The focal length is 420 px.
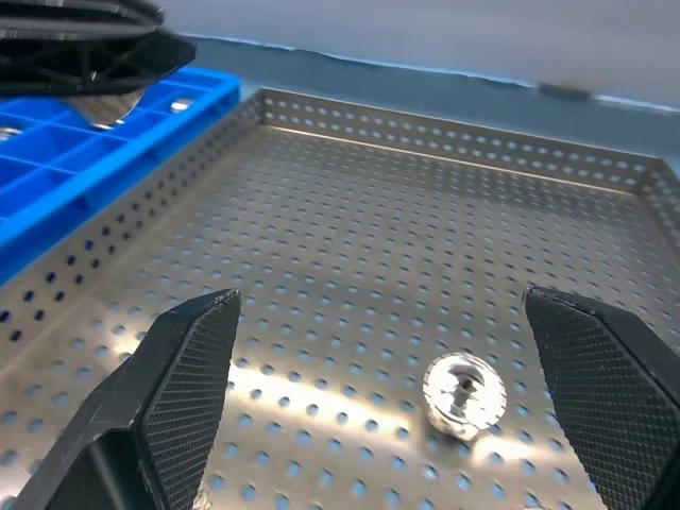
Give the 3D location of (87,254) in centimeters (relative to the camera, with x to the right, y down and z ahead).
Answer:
(-15.7, -0.2, 26.6)

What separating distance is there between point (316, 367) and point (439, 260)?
0.14 m

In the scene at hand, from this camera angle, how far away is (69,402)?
21.6 cm

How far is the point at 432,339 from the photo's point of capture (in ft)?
0.88

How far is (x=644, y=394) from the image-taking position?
63 mm

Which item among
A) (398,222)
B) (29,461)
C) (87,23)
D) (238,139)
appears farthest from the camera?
(238,139)

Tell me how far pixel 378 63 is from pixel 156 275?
1.878 ft

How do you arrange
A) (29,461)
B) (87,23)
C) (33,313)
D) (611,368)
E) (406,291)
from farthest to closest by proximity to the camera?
1. (406,291)
2. (33,313)
3. (29,461)
4. (87,23)
5. (611,368)

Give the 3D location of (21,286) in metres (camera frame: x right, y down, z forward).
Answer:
(-0.169, 0.016, 0.225)

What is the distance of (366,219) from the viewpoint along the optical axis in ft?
1.18

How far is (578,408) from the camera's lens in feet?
0.27

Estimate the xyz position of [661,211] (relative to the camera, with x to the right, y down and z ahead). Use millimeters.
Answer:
(297, -42, 382)

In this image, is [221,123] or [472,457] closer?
[472,457]

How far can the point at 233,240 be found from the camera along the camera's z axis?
0.33 metres

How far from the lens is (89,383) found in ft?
0.74

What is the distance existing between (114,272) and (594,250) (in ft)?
1.23

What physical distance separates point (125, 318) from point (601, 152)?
0.45m

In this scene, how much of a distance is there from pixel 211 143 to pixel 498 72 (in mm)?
504

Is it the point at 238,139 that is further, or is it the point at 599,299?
the point at 238,139

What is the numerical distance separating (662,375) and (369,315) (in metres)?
0.22

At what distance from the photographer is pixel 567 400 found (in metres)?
0.09

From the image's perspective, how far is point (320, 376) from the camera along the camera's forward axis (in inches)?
9.47

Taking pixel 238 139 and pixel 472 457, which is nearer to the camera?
pixel 472 457
